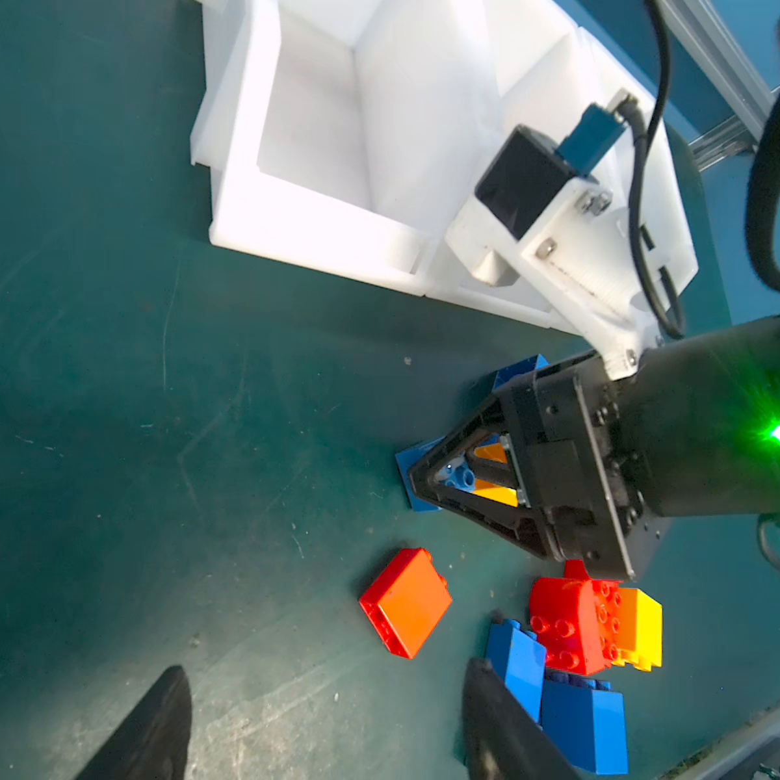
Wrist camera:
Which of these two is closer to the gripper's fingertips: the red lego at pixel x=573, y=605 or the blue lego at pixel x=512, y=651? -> blue lego
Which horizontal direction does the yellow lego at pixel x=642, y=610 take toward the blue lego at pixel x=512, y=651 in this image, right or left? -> left
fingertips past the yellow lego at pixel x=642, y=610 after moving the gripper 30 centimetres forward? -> yes
